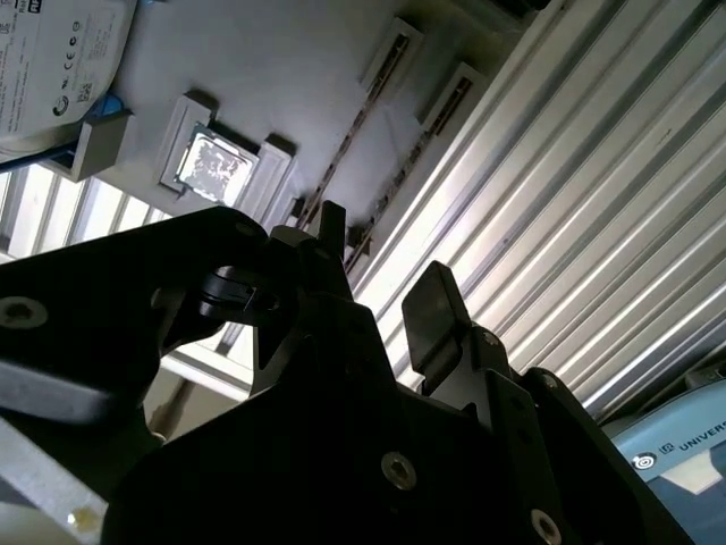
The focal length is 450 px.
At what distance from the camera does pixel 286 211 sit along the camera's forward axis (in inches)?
10.38

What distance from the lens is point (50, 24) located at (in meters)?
0.169

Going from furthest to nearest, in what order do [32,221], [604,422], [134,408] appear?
[604,422], [32,221], [134,408]

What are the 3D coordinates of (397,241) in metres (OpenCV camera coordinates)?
(0.022, -0.019, 0.282)

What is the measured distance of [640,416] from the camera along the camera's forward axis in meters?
0.328

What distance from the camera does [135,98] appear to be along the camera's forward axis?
0.238 m

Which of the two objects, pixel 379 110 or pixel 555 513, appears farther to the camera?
pixel 379 110

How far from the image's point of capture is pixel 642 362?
12.73 inches

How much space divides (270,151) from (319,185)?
0.034 meters

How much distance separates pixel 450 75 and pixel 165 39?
0.146 metres

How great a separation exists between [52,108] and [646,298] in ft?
1.157

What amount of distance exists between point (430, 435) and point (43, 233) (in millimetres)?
306

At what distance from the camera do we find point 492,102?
9.52 inches

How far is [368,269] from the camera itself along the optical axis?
289mm

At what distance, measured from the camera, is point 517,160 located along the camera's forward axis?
25.6cm

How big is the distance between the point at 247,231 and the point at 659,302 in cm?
29.8

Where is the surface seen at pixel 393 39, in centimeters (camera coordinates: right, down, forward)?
(1.5, -10.8, 20.7)

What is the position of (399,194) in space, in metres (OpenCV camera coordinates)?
(0.022, -0.045, 0.261)

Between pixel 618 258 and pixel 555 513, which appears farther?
pixel 618 258

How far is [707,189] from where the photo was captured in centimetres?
26.1

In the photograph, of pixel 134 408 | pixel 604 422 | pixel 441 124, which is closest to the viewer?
pixel 134 408

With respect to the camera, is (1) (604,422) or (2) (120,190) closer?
(2) (120,190)

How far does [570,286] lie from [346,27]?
0.209 metres
